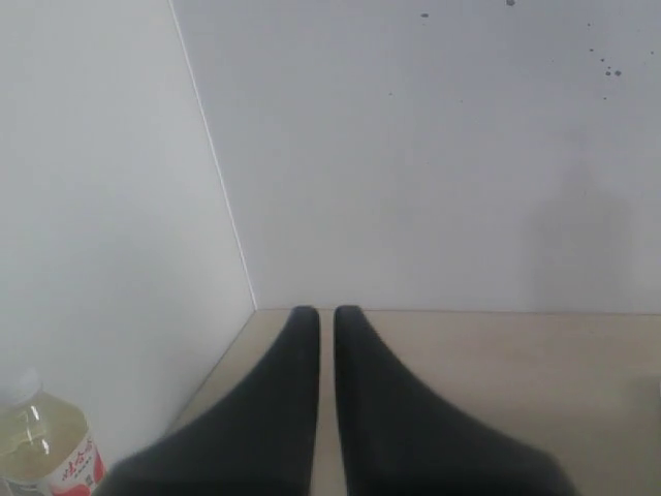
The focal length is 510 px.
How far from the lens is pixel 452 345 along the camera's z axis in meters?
0.68

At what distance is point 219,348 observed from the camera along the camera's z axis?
72.4 cm

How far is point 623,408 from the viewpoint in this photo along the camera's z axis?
542mm

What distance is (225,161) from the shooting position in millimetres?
734

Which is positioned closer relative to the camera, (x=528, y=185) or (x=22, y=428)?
(x=22, y=428)

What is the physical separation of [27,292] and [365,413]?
0.44 meters

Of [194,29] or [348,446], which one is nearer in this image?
[348,446]

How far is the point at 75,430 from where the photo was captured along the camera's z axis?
0.37 metres

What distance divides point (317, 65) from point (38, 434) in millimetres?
484

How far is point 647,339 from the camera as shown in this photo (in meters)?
0.64

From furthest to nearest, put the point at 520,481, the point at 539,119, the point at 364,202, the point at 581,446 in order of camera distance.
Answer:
1. the point at 364,202
2. the point at 539,119
3. the point at 581,446
4. the point at 520,481

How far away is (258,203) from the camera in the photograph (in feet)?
2.46

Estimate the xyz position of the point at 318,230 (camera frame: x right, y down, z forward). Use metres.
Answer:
(-0.015, 0.009, 0.744)

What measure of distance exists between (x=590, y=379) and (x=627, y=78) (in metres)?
0.34

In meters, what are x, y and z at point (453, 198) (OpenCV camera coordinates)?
(0.164, -0.034, 0.667)

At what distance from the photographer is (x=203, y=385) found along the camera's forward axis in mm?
678

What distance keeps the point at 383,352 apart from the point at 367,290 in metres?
0.69

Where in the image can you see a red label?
[76, 475]
